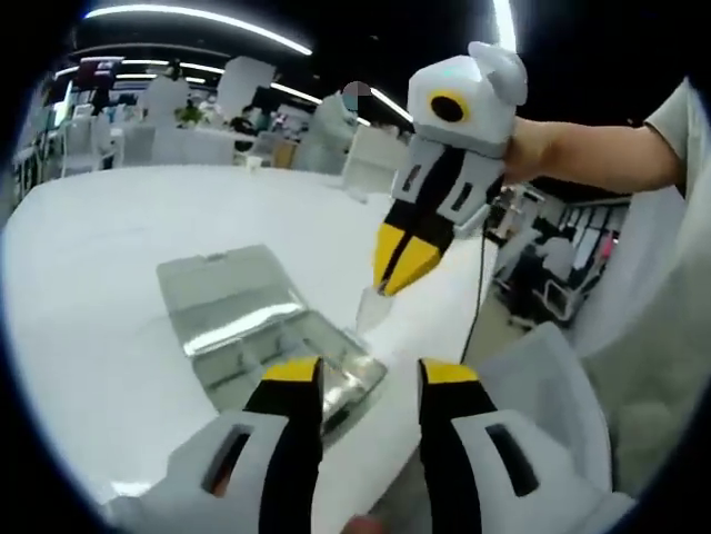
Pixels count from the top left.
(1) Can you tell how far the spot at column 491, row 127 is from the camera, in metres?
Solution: 0.120 m from the camera.
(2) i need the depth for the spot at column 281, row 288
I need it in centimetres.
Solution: Looks like 28.9 cm.
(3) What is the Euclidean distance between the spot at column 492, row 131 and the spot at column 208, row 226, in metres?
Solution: About 0.529 m.
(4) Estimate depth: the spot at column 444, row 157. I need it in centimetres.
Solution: Approximately 16.8 cm.
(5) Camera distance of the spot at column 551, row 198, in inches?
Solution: Its depth is about 151.5 in.
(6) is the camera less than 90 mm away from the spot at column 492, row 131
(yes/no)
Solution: no
